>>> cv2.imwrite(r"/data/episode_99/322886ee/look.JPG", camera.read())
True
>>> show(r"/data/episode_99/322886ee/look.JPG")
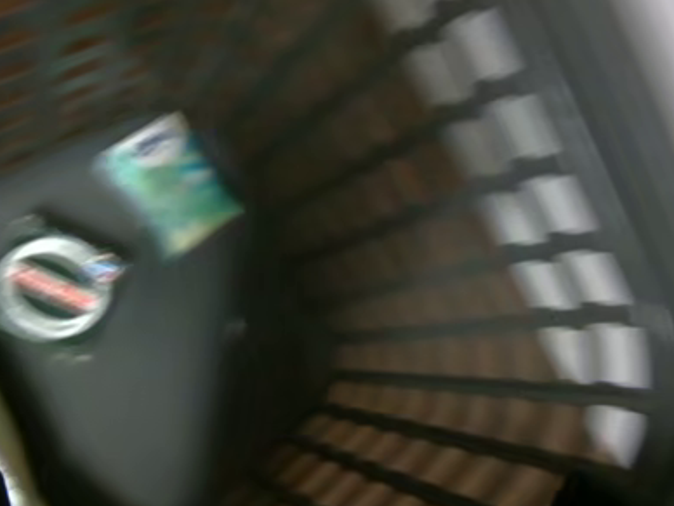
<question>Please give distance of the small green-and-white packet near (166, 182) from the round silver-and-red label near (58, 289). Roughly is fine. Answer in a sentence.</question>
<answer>In the real scene, the small green-and-white packet near (166, 182) and the round silver-and-red label near (58, 289) are separated by 10 cm, point to point.</answer>
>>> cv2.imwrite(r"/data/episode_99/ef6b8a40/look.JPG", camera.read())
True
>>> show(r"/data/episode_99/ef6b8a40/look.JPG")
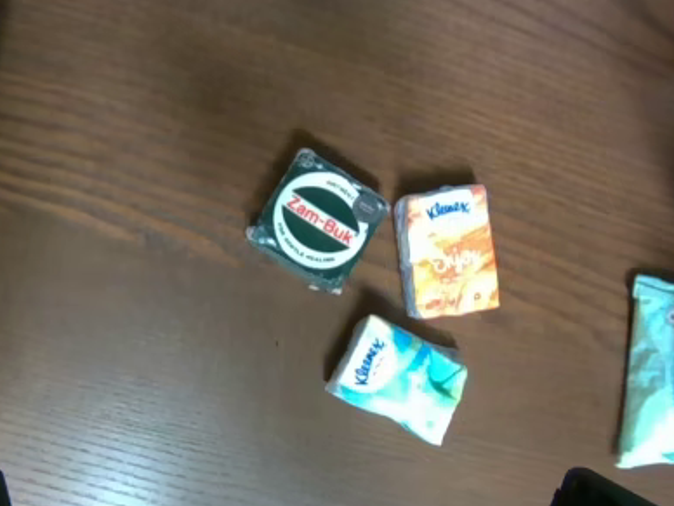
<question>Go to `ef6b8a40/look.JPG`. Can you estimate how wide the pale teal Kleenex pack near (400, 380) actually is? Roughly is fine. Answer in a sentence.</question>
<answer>A grasp on the pale teal Kleenex pack near (400, 380) requires a jaw opening of about 5 cm.</answer>
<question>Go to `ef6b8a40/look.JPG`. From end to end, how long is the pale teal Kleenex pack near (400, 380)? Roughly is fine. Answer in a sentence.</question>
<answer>A ruler laid along the pale teal Kleenex pack near (400, 380) would read about 7 cm.</answer>
